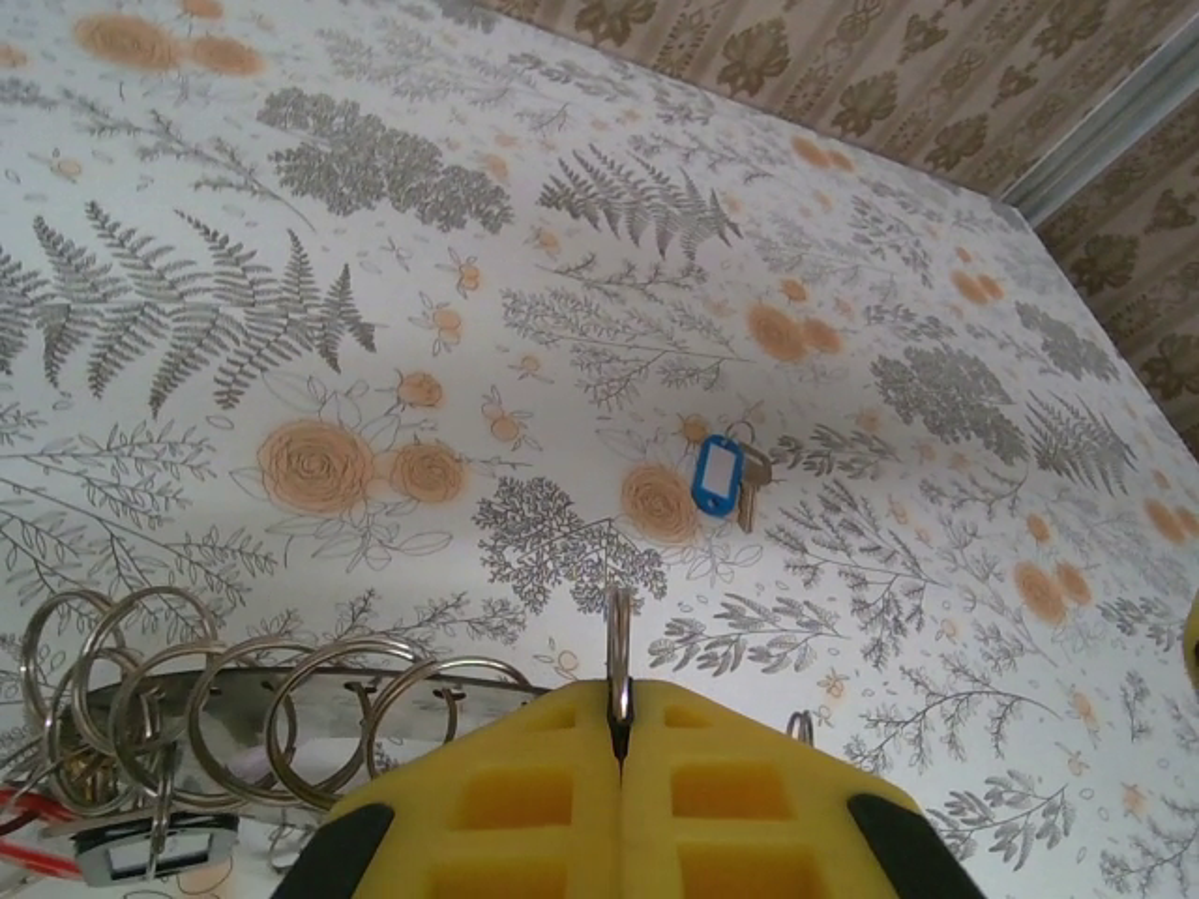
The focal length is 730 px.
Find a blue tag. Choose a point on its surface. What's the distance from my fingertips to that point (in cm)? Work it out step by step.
Where the fingertips would meet: at (619, 717), depth ≈ 9.4 cm
Blue tag: at (718, 472), depth ≈ 35.6 cm
Ahead = object depth − fingertip depth = 35.6 − 9.4 = 26.2 cm
Right of the fingertips ≈ 5.3 cm
Down from the fingertips ≈ -2.3 cm
Distance = √(ahead² + right² + down²) = √(26.2² + 5.3² + (-2.3)²) = 26.8 cm
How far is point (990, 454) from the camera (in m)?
0.493
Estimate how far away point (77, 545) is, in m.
0.217
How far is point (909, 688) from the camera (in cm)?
34.1
